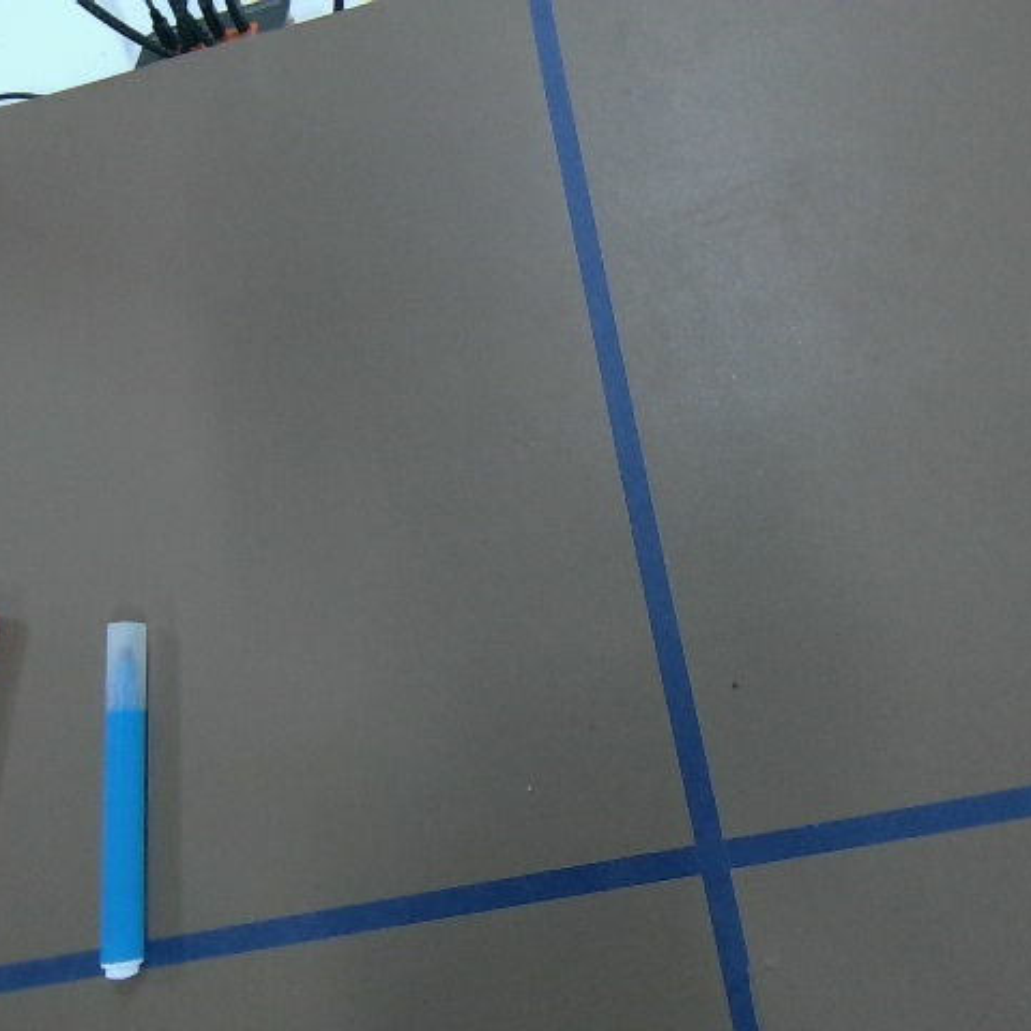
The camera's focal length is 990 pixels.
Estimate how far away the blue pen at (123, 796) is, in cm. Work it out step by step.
Real size: about 13.4 cm
Edge pixels: (123, 623), (123, 978)
Apparent size = 978 - 623 = 355 px
Depth = focal length * real size / apparent size = 990 * 13.4 / 355 = 37.4 cm
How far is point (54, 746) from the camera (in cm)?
40.4
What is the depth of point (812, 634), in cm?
36.8
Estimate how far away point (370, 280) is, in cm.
43.4
